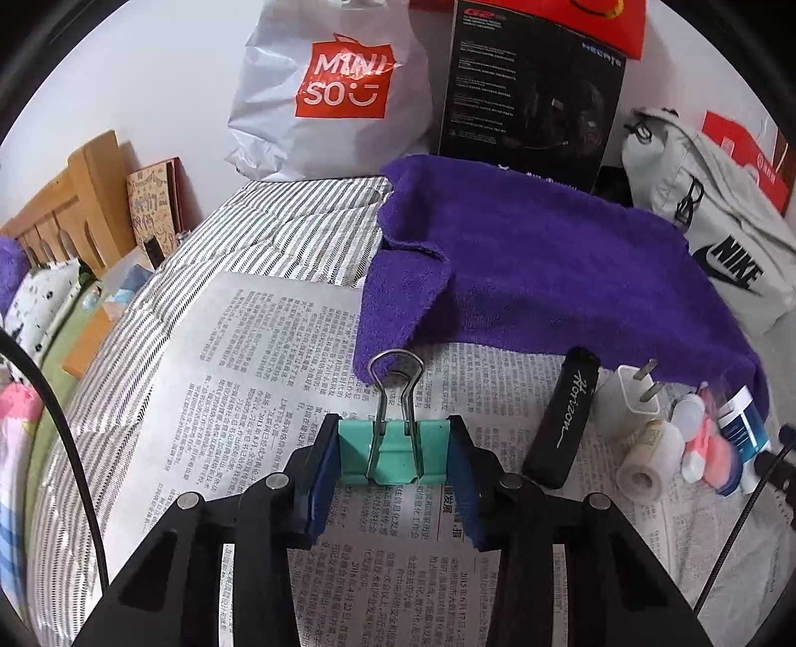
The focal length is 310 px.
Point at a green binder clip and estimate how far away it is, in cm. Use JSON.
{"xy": [385, 452], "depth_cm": 10.5}
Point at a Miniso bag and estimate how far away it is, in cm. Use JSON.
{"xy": [333, 97], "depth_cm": 20.7}
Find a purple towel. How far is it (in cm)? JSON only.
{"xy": [487, 255], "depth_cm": 20.6}
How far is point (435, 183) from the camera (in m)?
0.257
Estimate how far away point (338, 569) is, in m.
0.087
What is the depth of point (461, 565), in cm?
8.9
